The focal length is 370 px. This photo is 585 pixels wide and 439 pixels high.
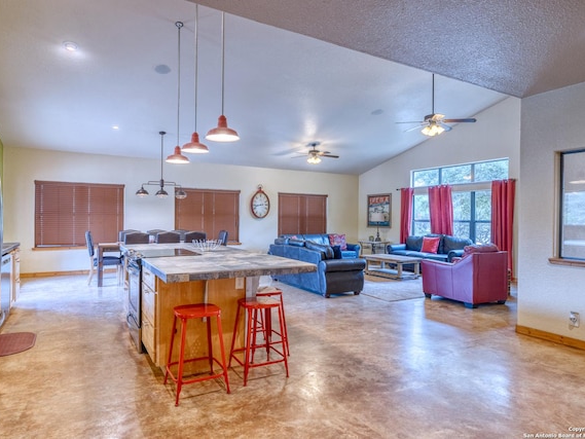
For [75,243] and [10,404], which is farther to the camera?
[75,243]

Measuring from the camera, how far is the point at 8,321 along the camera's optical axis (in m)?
4.39

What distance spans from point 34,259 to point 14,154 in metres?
2.12

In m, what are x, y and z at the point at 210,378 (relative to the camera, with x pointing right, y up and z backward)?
(-0.61, -1.19, -2.73)

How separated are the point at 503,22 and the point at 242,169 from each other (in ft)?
24.7

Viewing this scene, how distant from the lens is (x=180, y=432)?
7.19 feet

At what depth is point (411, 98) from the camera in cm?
664

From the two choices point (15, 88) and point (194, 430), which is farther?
point (15, 88)

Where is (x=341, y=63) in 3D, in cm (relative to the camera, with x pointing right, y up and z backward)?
(69, 220, -521)

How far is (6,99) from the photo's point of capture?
535cm

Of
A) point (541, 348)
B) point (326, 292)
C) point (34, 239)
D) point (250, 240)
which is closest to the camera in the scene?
point (541, 348)

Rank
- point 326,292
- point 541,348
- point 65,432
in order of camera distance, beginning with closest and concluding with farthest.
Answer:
1. point 65,432
2. point 541,348
3. point 326,292

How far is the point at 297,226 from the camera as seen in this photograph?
10445 millimetres

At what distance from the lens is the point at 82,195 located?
25.3ft

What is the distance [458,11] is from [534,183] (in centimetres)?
256

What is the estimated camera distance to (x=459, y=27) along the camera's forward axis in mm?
2557

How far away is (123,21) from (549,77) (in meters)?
4.31

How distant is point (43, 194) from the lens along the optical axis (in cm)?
738

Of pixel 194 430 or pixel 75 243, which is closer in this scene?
pixel 194 430

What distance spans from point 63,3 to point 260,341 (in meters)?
3.90

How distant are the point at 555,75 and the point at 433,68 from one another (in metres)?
1.23

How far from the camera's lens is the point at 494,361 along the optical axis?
3.38 meters

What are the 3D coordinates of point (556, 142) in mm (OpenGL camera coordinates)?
(2741, 800, -3906)
